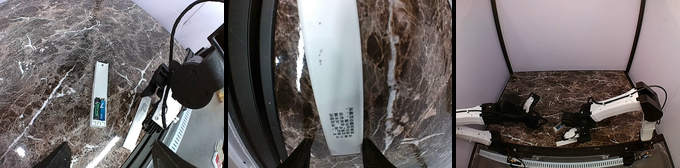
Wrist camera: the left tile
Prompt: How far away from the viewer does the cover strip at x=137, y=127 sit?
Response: About 26.9 cm.

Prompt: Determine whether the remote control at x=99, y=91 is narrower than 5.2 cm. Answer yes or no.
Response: Yes.

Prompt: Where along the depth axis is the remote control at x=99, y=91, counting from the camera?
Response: About 25.1 cm.

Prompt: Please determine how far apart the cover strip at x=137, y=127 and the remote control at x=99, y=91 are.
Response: About 12.5 cm.

